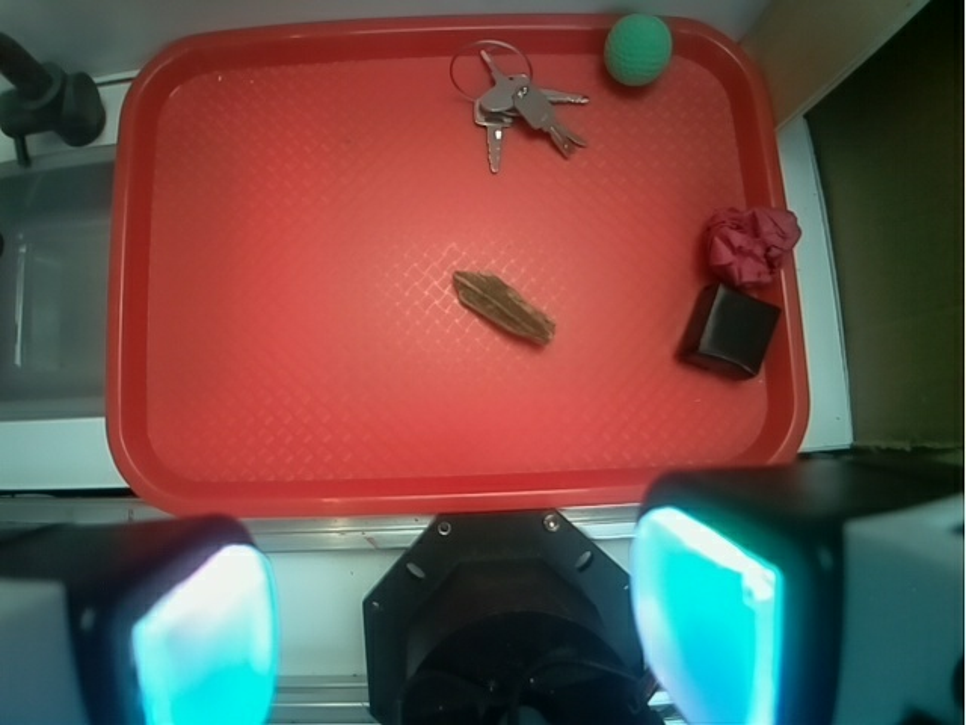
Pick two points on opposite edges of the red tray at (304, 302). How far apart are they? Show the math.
Real size ≈ 35.5 cm
Edge pixels: (110, 275), (700, 257)
Size in the image = √((700 - 110)² + (275 - 257)²) = 590 px
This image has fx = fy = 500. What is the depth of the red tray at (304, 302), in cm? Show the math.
Distance from the camera = focal length · real size / size in the image = 500 · 35.5 / 590 = 30.1 cm
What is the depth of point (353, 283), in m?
0.30
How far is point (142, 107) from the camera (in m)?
0.29
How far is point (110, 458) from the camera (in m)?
0.29
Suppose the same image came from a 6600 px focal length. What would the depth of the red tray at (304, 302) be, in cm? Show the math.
Distance from the camera = focal length · real size / size in the image = 6600 · 35.5 / 590 = 397.1 cm
